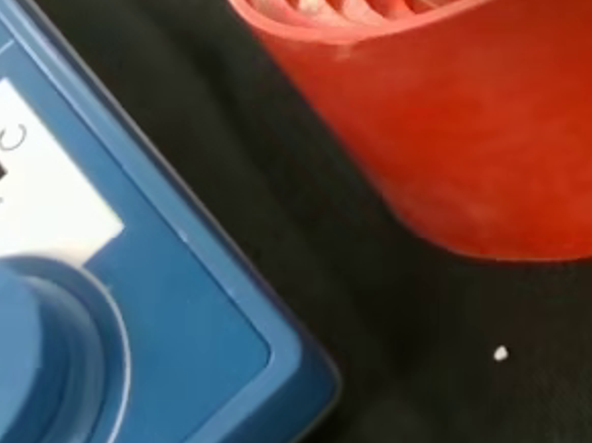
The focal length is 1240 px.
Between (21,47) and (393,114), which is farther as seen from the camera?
(21,47)

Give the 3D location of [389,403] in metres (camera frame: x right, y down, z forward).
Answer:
(0.014, 0.027, 0.181)

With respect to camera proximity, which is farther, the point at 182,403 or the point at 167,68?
the point at 167,68

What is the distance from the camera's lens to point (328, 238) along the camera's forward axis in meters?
0.213

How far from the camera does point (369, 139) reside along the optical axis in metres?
0.180

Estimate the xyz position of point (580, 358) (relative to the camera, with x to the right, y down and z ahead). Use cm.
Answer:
(3.9, 1.9, 16.7)

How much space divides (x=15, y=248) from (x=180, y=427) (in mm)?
40

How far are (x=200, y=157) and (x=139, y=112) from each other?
0.104ft

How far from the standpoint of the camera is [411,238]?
0.661 feet

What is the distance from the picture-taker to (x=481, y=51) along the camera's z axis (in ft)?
0.504

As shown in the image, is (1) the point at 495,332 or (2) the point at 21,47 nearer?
(1) the point at 495,332

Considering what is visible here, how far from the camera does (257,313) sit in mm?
164

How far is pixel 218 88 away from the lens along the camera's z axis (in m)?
0.266

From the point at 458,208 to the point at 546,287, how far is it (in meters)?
0.017

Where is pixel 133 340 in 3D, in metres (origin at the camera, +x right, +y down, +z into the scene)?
(-0.022, 0.016, 0.169)

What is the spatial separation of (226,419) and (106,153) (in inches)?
1.85

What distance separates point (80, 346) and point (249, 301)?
0.075ft

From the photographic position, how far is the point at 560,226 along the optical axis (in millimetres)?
175

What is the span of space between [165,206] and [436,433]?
5.0 cm

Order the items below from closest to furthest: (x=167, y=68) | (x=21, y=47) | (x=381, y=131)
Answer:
1. (x=381, y=131)
2. (x=21, y=47)
3. (x=167, y=68)

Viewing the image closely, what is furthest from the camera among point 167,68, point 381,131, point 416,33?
point 167,68

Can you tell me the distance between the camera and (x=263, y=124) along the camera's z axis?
0.247 m

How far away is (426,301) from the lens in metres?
0.190
